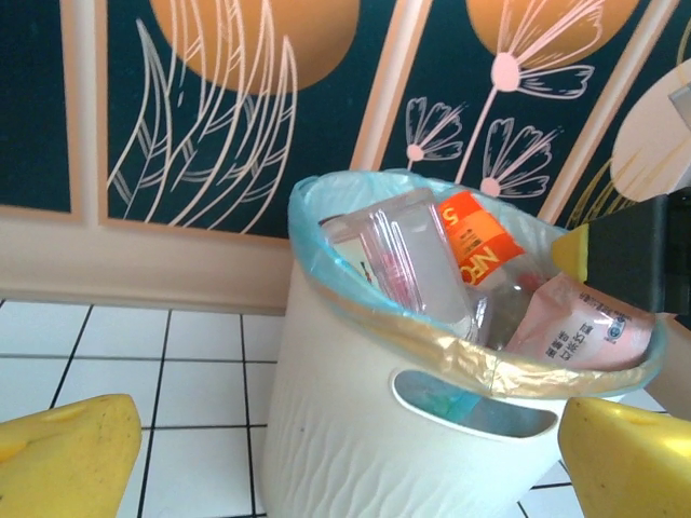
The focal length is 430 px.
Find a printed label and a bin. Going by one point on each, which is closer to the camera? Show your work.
Printed label: at (483, 245), depth ~ 34.9 cm
Bin: at (351, 452), depth ~ 28.0 cm
Depths: 28.0 < 34.9
Answer: bin
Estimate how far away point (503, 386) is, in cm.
20.8
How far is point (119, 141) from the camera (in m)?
0.514
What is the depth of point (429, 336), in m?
0.209
